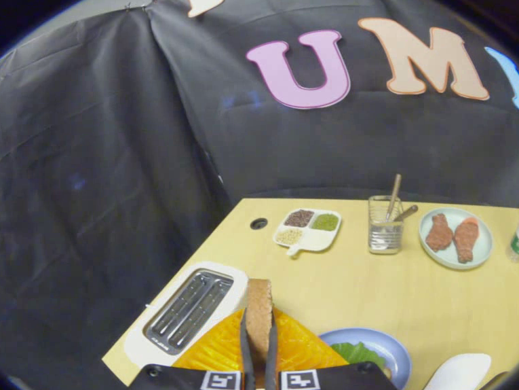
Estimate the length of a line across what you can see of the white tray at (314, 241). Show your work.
Physical span: about 15.9 cm
Edges: (275, 232), (337, 232)
Span in the image = 337 - 275 = 62 px
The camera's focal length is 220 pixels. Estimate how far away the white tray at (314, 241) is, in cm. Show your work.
Distance = focal length * physical span / span in the image = 220 * 15.9 / 62 = 56.4 cm
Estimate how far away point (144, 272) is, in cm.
69.3
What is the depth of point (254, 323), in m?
0.113
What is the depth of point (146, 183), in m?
0.689
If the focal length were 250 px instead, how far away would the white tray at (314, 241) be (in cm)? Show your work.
Distance = focal length * physical span / span in the image = 250 * 15.9 / 62 = 64.1 cm
